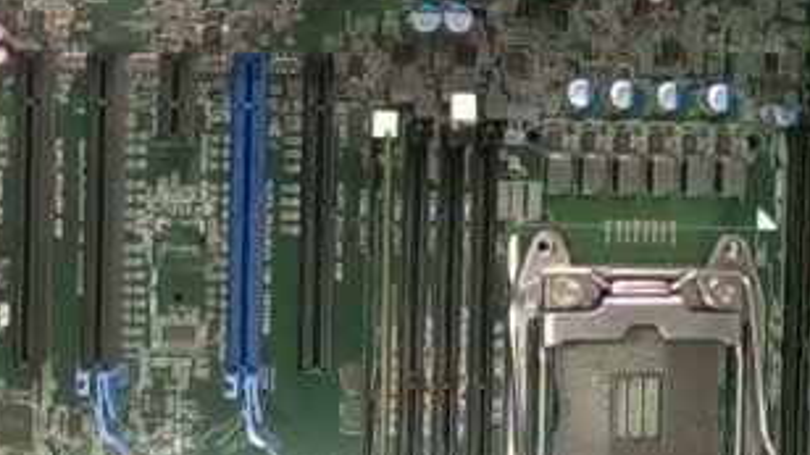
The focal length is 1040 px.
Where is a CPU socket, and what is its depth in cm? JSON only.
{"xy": [640, 440], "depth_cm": 30.5}
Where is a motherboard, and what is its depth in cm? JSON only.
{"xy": [280, 243], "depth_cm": 30.3}
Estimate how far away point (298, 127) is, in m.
0.30
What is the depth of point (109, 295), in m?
0.29
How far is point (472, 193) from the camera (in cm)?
30.4
